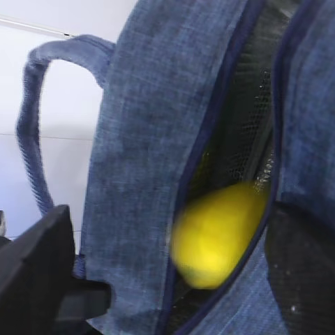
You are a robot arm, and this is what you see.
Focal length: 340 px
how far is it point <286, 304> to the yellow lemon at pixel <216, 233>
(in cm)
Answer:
~3.4 cm
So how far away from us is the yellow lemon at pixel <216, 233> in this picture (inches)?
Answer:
~5.0 in
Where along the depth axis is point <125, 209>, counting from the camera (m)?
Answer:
~0.129 m
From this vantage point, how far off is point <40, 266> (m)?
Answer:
~0.092 m
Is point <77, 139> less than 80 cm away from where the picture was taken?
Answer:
no
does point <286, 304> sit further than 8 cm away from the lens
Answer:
yes
